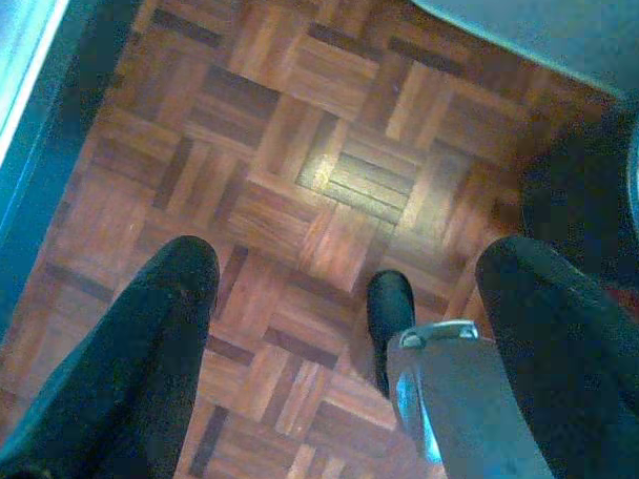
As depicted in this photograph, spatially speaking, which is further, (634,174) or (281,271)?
(281,271)

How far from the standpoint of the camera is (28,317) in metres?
0.698

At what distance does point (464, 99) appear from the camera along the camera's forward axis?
26.43 inches

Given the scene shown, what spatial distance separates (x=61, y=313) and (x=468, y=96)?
0.740 m

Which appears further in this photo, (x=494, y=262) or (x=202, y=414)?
(x=202, y=414)

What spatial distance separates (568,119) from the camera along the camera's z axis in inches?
26.35

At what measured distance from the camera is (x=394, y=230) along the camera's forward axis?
68.0 centimetres

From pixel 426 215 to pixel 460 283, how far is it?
4.73 inches

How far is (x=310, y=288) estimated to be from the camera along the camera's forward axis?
68.4 cm

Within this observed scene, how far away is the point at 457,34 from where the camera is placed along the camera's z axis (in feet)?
2.187

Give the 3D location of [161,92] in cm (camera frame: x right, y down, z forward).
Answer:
(-25.3, -23.4, 68.2)

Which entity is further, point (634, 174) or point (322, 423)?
point (322, 423)

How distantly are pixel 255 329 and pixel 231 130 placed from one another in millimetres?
320

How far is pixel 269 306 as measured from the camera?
68.7 centimetres

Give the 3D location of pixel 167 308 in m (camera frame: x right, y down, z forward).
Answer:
(-0.025, 0.011, 0.070)

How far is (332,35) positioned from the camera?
26.47 inches

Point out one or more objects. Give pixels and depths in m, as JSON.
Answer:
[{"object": "reddish-brown parquet floor", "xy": [294, 166], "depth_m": 0.682}]

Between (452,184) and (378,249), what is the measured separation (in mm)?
155
